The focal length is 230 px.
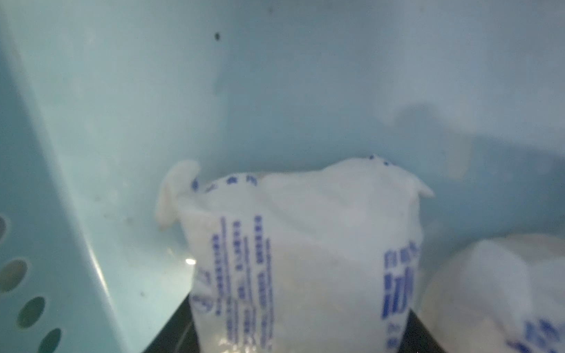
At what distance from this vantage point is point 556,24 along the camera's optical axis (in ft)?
0.195

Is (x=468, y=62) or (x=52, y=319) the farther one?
(x=52, y=319)

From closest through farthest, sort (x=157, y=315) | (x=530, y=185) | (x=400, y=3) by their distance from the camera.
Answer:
(x=400, y=3) < (x=530, y=185) < (x=157, y=315)

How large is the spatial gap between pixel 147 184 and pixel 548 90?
5.05 inches

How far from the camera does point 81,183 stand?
8.0cm

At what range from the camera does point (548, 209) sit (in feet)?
0.269

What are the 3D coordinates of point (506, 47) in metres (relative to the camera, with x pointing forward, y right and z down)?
(0.062, 0.062, -0.033)

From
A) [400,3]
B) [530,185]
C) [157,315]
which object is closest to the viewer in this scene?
[400,3]

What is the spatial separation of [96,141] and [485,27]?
0.118 meters

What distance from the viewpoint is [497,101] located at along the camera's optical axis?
68mm

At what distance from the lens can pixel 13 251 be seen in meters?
0.074

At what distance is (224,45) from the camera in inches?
2.46

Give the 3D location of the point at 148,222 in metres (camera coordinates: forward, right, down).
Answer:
(0.087, -0.049, 0.015)

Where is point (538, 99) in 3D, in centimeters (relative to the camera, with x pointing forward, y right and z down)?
(6.8, 7.6, -2.1)

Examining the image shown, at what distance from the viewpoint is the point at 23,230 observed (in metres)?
0.075

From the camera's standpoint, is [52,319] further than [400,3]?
Yes

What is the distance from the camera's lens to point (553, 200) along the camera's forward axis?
81 millimetres

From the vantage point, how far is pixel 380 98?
0.224 ft

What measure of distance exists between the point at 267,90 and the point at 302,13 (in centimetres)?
2.1

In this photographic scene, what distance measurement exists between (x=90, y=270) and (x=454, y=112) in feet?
0.470

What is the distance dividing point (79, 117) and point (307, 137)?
7.0cm

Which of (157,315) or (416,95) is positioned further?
(157,315)

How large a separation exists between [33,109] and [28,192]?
0.025 meters
